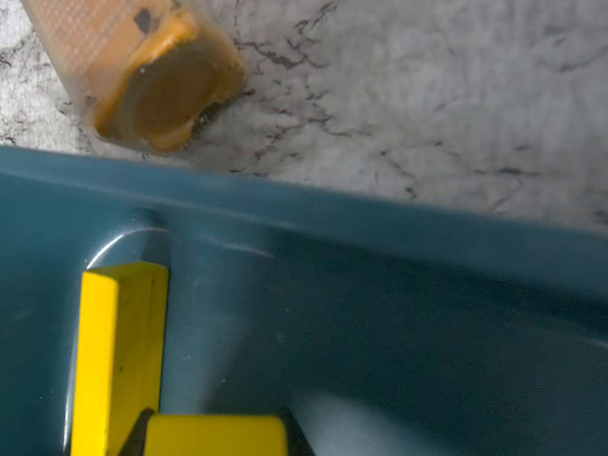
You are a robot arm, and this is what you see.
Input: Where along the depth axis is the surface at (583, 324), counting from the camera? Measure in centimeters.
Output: 10 cm
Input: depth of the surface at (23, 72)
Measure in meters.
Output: 0.15 m
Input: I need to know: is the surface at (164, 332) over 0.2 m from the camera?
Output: no
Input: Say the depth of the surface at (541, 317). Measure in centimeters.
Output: 10 cm
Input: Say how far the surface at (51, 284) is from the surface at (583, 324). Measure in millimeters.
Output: 159 mm
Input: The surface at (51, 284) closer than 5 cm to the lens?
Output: no
